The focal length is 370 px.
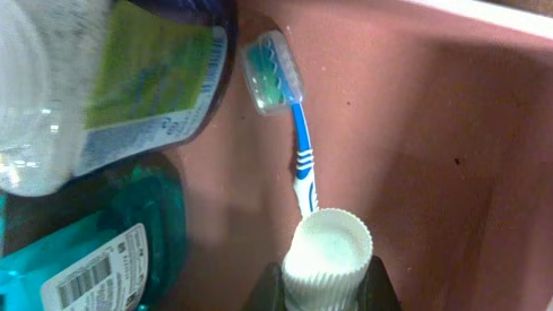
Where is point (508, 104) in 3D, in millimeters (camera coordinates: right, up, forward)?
(105, 23, 158)

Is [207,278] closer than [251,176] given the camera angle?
No

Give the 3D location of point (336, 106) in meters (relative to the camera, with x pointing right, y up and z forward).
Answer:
(0.030, 0.024, 0.182)

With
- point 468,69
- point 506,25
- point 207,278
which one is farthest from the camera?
point 207,278

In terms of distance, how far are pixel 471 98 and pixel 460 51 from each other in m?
0.022

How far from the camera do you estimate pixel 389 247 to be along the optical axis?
0.624 feet

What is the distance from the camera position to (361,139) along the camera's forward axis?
0.182 meters

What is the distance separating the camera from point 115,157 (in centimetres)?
13.9

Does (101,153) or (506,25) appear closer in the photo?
(506,25)

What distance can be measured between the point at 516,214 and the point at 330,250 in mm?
104

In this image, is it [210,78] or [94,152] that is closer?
[94,152]

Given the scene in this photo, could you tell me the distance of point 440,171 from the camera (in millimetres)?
174

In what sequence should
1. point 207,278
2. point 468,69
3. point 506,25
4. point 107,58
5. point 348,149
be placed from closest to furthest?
1. point 506,25
2. point 107,58
3. point 468,69
4. point 348,149
5. point 207,278

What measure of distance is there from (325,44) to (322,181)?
0.070 meters

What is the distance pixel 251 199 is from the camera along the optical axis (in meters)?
0.207

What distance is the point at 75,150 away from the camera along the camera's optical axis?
115 mm

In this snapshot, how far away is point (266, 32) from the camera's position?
184 mm

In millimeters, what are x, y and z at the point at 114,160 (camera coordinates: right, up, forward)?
(-59, -2, 139)

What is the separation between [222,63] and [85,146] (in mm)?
79

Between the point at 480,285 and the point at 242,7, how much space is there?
0.559ft

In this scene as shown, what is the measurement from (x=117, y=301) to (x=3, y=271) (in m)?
0.054

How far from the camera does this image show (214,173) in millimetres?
211

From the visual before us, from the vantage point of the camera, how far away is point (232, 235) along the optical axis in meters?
0.216
